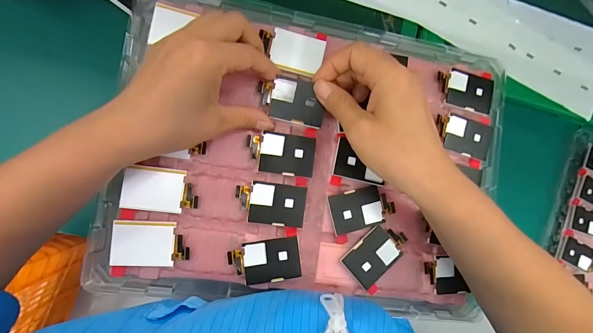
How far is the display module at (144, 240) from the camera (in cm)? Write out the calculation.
Opposite edges: (109, 247), (188, 248)
Actual size ≈ 6.2 cm
Size in the image = √((188 - 109)² + (248 - 247)²) = 79 px
Focal length ≈ 300 px
Depth = focal length · actual size / size in the image = 300 · 6.2 / 79 = 23.5 cm
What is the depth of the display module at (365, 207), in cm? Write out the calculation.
Opposite edges: (331, 219), (393, 203)
Actual size ≈ 5.6 cm
Size in the image = √((393 - 331)² + (219 - 203)²) = 64 px
Depth = focal length · actual size / size in the image = 300 · 5.6 / 64 = 26.2 cm
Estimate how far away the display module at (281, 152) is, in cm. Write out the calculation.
Opposite edges: (246, 142), (315, 150)
Actual size ≈ 5.9 cm
Size in the image = √((315 - 246)² + (150 - 142)²) = 69 px
Depth = focal length · actual size / size in the image = 300 · 5.9 / 69 = 25.7 cm
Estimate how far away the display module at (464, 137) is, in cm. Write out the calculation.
Opposite edges: (436, 122), (491, 140)
Actual size ≈ 5.5 cm
Size in the image = √((491 - 436)² + (140 - 122)²) = 58 px
Depth = focal length · actual size / size in the image = 300 · 5.5 / 58 = 28.4 cm
